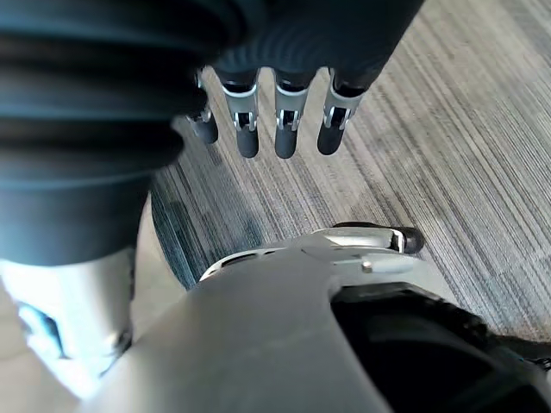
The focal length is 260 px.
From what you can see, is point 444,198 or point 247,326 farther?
point 444,198

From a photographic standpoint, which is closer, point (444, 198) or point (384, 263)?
point (384, 263)

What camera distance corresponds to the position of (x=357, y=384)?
2.66 inches

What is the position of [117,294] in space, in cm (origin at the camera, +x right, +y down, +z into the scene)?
(-4.3, 2.4, 6.9)

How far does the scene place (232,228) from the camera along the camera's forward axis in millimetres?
642

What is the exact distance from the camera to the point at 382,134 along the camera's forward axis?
21.78 inches

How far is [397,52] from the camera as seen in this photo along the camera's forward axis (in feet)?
1.820

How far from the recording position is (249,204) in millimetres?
626

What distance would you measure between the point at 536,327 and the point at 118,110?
2.241 ft

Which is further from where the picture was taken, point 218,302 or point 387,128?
point 387,128

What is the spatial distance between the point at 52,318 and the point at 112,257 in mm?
25

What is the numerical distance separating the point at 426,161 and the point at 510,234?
0.195 metres

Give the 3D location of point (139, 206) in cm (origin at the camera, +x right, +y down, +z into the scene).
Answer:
(-3.4, 0.0, 6.4)

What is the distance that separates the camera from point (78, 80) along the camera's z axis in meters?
0.043

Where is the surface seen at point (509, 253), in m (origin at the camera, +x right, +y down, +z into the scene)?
(0.423, 0.085, 0.476)

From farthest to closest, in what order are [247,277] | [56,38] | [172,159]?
[247,277]
[172,159]
[56,38]

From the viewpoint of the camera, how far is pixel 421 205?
1.721 ft

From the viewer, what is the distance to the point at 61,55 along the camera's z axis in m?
0.041

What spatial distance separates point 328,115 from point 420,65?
0.529 m

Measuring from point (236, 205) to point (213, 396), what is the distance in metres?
0.577

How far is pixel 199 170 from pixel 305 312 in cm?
64.9

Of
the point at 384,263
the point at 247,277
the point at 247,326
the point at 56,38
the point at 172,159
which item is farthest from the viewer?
the point at 384,263

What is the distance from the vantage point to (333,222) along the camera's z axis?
56.8cm
